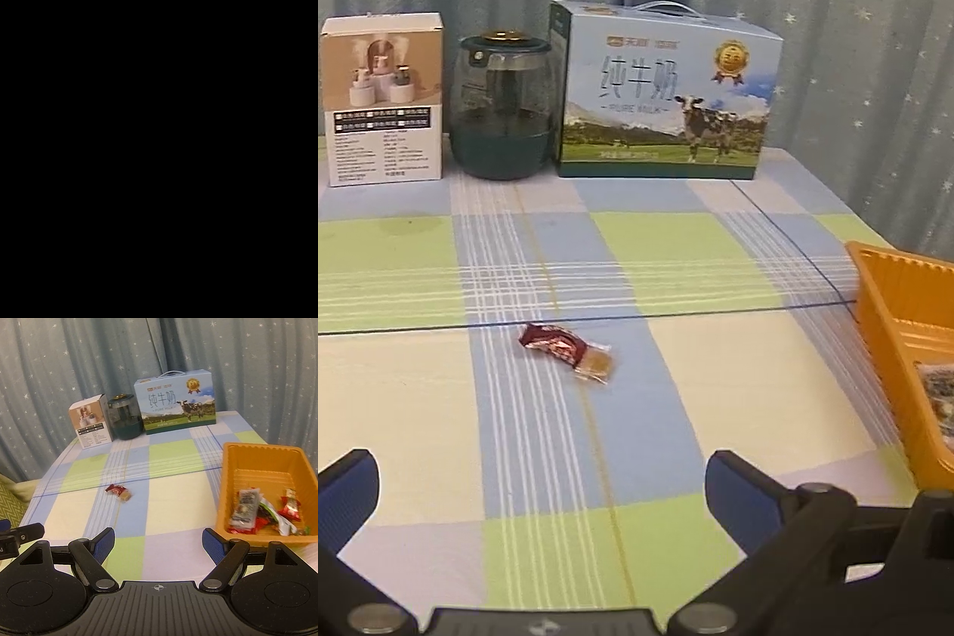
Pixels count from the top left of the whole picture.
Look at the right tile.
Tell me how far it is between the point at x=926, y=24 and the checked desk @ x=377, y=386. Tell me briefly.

115.5 centimetres

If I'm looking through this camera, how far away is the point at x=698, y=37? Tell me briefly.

About 60.4 centimetres from the camera.

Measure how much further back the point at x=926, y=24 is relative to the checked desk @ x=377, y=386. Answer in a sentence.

The point at x=926, y=24 is 55.8 centimetres farther back.

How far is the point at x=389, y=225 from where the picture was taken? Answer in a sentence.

The depth is 51.9 centimetres.

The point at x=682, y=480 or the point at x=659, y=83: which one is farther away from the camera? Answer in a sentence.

My answer is the point at x=659, y=83.

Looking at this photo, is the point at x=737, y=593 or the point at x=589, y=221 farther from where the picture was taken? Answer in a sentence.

The point at x=589, y=221, it's more distant.

